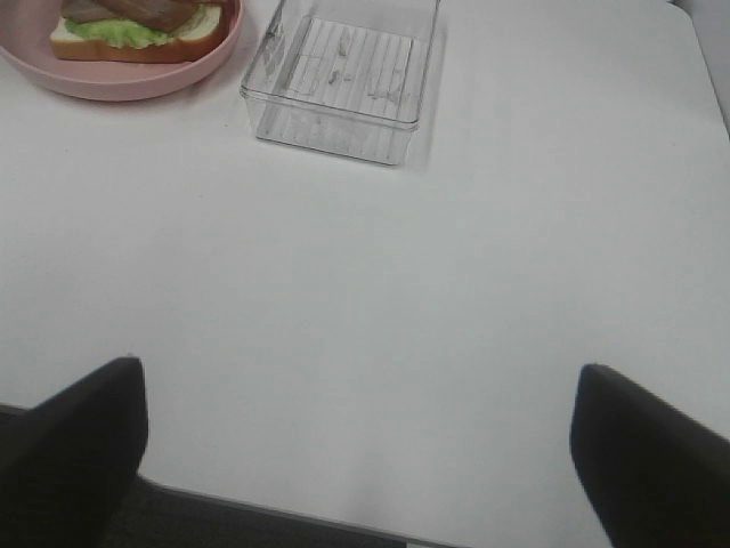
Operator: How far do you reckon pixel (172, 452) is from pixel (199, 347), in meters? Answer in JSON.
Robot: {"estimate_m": 0.062}
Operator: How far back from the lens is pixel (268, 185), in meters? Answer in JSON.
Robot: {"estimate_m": 0.421}
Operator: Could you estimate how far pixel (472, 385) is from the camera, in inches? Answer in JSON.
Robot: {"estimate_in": 13.8}
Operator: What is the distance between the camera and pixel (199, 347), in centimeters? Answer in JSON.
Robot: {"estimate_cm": 34.5}
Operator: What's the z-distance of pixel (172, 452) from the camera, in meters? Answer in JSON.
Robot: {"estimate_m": 0.310}
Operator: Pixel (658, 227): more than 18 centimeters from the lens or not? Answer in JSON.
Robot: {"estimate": true}
